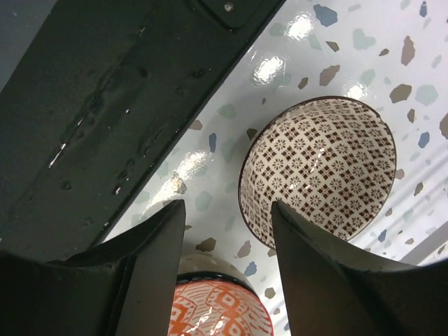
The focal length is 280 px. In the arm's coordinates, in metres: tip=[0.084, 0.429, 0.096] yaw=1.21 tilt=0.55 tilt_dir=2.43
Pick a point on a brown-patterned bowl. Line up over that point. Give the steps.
Brown-patterned bowl: pixel (324, 157)
Going straight down, the gripper lands at: (206, 157)
Gap right in the picture ≈ 0.097 m
Gap up in the picture ≈ -0.001 m
Picture right, in the arm's axes = (cos(yaw), sin(yaw)) = (cos(1.21), sin(1.21)) = (0.353, 0.936)
Picture up, in the arm's axes = (-sin(yaw), cos(yaw)) = (-0.936, 0.353)
Move = gap right × picture right + gap up × picture up = 0.097 × (0.353, 0.936) + (-0.001) × (-0.936, 0.353) = (0.035, 0.090) m
Goal = tip + move = (0.084, 0.429) + (0.035, 0.090) = (0.119, 0.519) m
Length of the move = √(0.035² + 0.090²) = 0.097 m
Lined up to begin with (within 0.02 m)? 0.097 ≥ 0.02, so no
